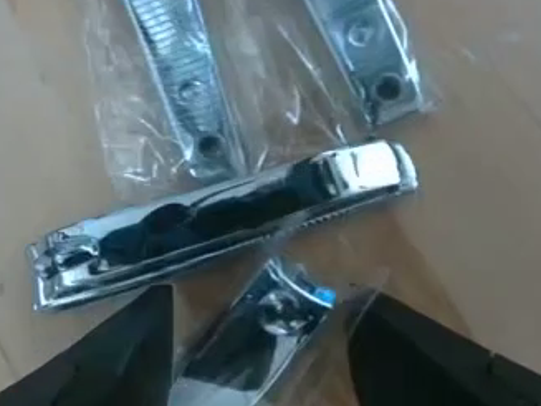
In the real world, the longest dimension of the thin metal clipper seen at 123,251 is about 7.5 centimeters.
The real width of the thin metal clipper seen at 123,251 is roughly 1.3 centimeters.
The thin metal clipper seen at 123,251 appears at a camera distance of 10.1 centimeters.
